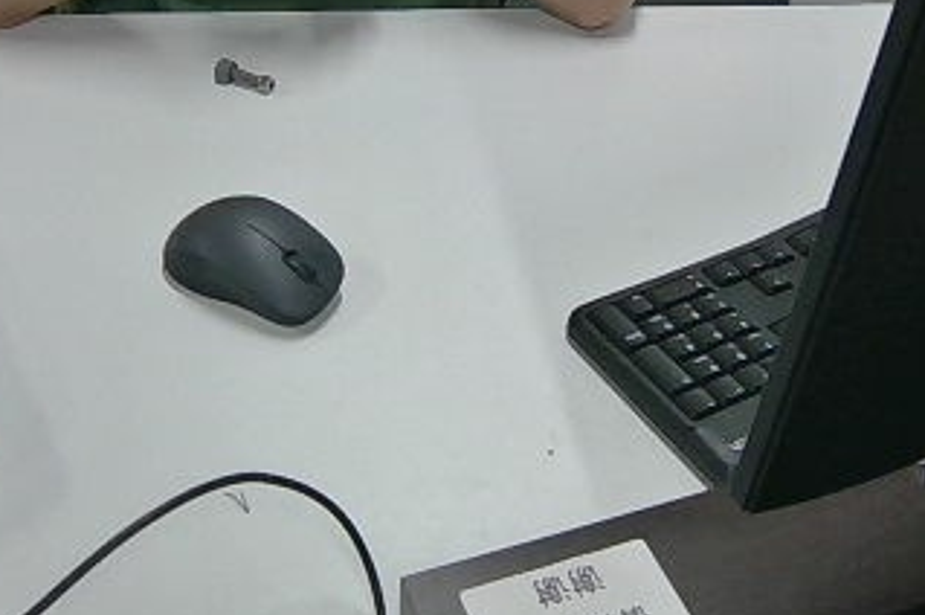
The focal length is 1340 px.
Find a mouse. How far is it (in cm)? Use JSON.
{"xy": [245, 253], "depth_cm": 73.2}
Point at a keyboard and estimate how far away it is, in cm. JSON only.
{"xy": [682, 340], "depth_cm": 71.0}
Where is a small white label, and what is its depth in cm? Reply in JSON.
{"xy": [601, 610], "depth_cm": 50.8}
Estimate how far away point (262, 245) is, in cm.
73.5
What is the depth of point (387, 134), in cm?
88.7
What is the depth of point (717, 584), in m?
0.52
